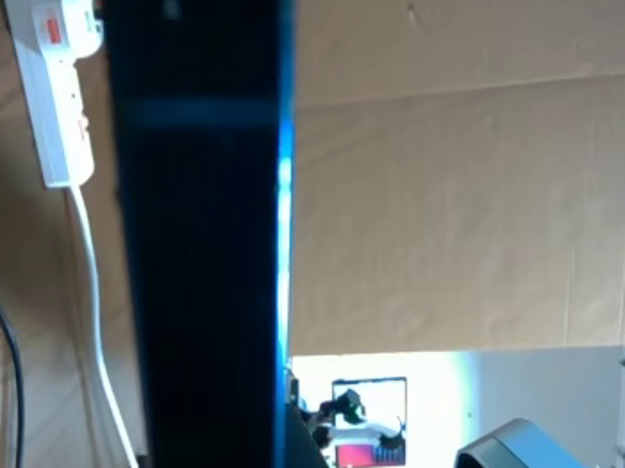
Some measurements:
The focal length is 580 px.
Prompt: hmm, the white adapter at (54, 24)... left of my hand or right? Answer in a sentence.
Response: Measured against the claw, the white adapter at (54, 24) lies left.

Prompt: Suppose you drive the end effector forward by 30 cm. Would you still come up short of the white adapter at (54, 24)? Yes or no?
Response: Yes

